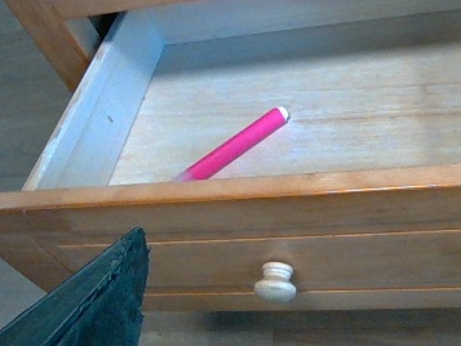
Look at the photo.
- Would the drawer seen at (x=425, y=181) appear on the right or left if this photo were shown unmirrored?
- Right
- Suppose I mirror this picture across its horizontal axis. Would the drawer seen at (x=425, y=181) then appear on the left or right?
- Right
